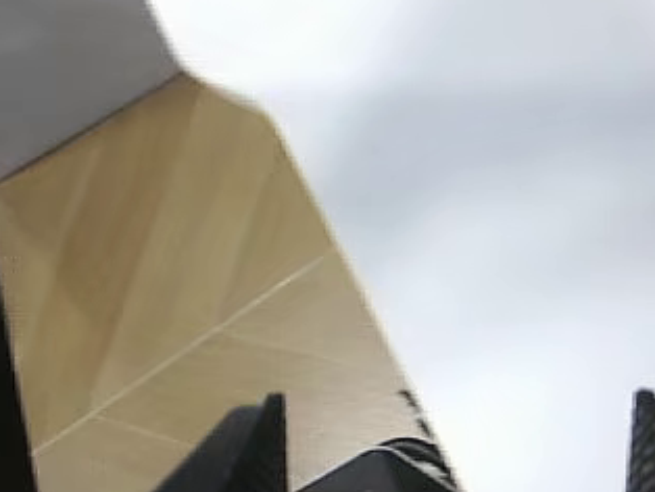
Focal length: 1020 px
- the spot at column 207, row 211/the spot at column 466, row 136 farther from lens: The spot at column 207, row 211.
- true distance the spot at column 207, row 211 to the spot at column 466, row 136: 3 feet.
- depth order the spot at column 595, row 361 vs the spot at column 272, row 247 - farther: The spot at column 272, row 247.
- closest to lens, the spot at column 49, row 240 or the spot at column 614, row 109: The spot at column 614, row 109.
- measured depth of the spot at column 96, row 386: 4 feet.
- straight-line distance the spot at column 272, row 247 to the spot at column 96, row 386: 1 foot.
